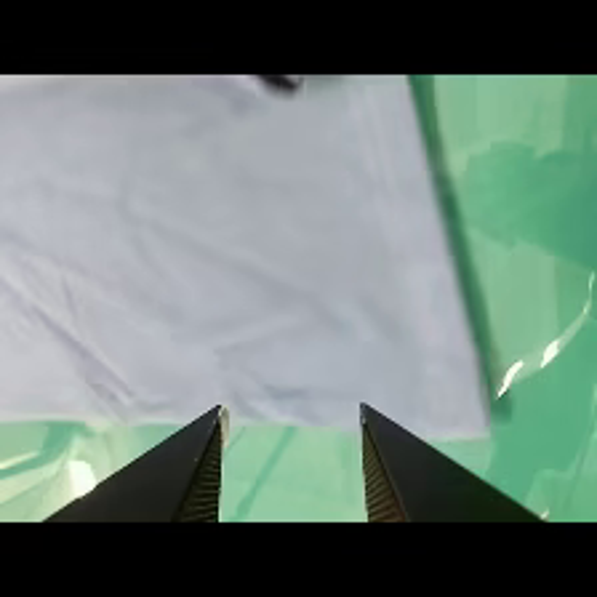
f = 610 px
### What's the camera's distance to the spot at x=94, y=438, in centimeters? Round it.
38 cm.

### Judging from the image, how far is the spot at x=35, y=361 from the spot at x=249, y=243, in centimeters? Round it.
17 cm.

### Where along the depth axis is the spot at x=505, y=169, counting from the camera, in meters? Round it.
0.22 m.

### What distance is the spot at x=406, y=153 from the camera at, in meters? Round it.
0.23 m.

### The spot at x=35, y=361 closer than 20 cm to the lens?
No.

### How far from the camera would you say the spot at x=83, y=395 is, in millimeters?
365 mm.

